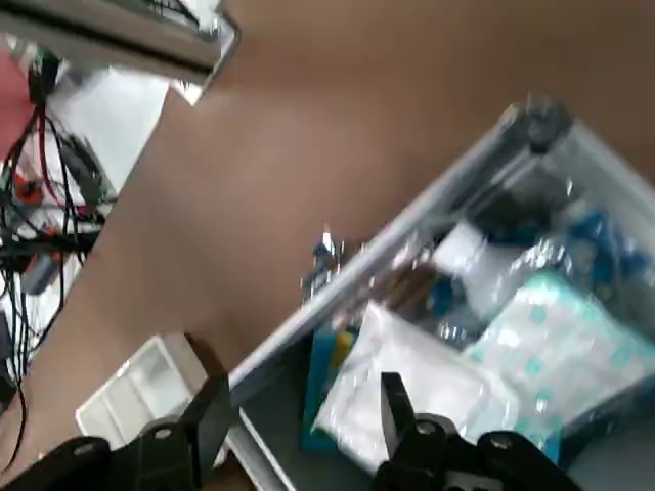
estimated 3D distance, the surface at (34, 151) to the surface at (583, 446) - 68.1 centimetres
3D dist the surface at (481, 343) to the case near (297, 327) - 10.1 centimetres
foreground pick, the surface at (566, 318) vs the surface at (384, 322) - the surface at (566, 318)
